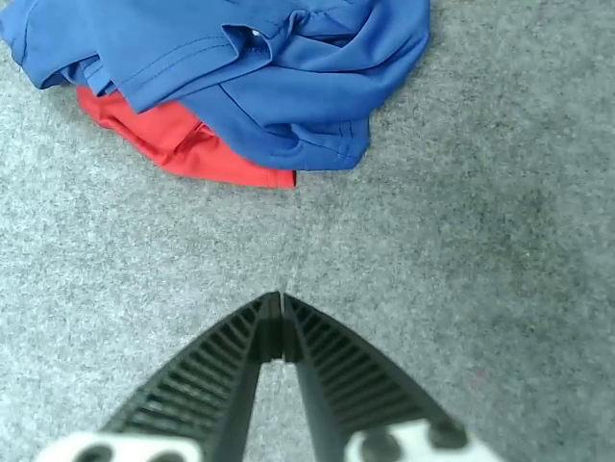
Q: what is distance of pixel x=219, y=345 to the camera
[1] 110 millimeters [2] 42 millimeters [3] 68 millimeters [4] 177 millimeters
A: [1]
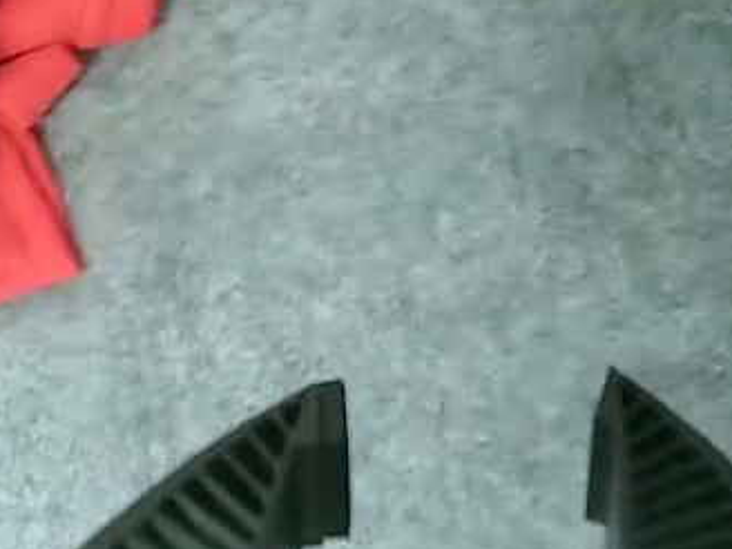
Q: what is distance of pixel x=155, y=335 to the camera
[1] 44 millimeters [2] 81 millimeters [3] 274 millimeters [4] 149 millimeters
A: [3]
